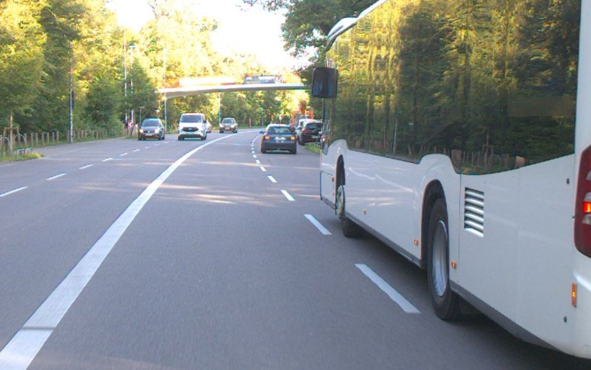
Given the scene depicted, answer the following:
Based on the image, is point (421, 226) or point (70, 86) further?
point (70, 86)

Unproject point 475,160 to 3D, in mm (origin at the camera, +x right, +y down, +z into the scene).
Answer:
(1290, -172, 7386)

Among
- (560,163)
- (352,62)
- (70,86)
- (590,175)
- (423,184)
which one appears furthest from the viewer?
(70,86)

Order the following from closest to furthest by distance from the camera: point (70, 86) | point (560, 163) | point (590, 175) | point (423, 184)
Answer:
1. point (590, 175)
2. point (560, 163)
3. point (423, 184)
4. point (70, 86)

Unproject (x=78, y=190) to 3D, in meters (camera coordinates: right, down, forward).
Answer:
(-4.69, 0.13, 21.58)

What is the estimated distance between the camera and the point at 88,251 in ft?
38.5

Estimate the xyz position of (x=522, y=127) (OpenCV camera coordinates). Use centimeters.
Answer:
(138, -33, 625)

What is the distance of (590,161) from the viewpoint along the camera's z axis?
5186mm

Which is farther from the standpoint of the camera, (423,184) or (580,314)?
(423,184)

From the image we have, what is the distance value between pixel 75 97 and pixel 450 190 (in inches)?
2813

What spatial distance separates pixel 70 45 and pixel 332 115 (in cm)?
5493

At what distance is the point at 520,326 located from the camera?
6.39m

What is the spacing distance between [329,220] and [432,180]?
743 cm

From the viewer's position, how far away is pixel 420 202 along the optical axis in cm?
917

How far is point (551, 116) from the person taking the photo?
578 cm

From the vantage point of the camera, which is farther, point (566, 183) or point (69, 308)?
point (69, 308)

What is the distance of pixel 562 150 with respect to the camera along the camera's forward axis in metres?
5.31

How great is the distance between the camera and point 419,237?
30.4 ft

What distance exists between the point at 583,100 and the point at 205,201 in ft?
47.1

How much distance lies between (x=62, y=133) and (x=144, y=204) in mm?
55802

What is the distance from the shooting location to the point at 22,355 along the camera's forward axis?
6.62 meters

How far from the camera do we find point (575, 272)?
5359 mm

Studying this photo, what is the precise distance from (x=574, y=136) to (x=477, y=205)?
195cm
